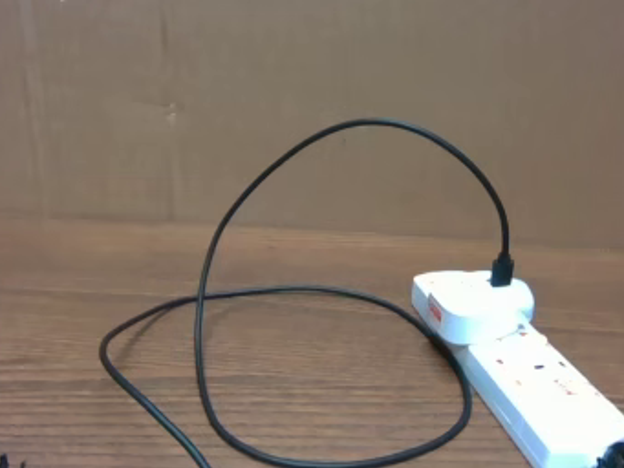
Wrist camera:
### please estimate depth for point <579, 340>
0.458 m

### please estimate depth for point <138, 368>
0.407 m

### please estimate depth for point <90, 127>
0.614 m

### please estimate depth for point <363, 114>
0.593 m

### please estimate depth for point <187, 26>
0.572 m

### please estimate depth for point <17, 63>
0.594 m

